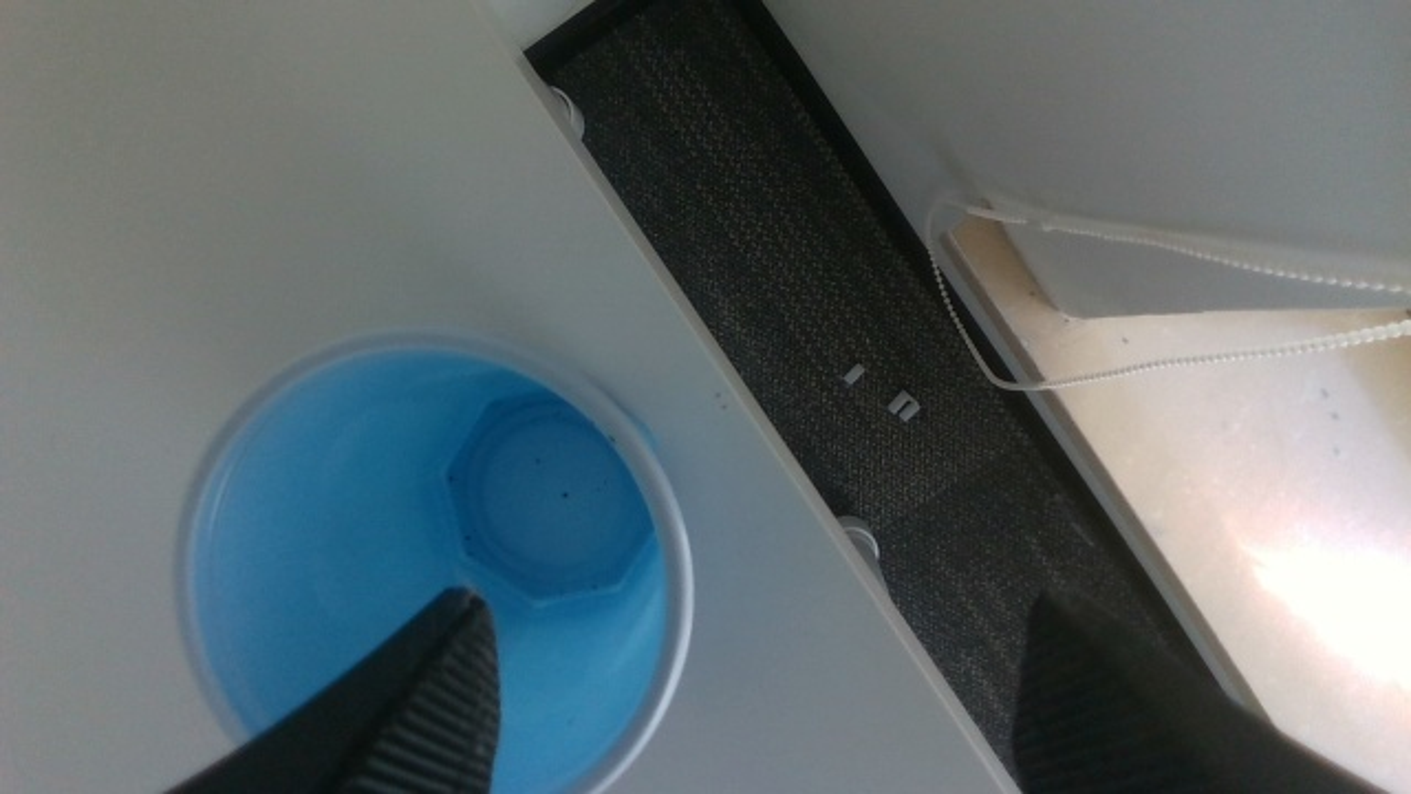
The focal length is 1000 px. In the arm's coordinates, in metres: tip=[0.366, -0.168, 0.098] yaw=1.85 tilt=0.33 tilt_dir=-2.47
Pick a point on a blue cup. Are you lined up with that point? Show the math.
Blue cup: at (331, 530)
Spot straight below the gripper: (795, 520)
Error right in the image ≈ -0.081 m
Error up in the image ≈ 0.004 m
Image right, in the arm's axes = (cos(yaw), sin(yaw)) = (cos(1.85), sin(1.85)) = (-0.276, 0.961)
Image up, in the arm's axes = (-sin(yaw), cos(yaw)) = (-0.961, -0.276)
Move = error right * image right + error up * image up = -0.081 * (-0.276, 0.961) + 0.004 * (-0.961, -0.276) = (0.019, -0.079) m
Goal = tip + move = (0.366, -0.168) + (0.019, -0.079) = (0.385, -0.247) m
Distance to move = sqrt(0.019^2 + (-0.079)^2) = 0.081 m
Lined up (within 0.02 m)? 0.081 >= 0.02, so no
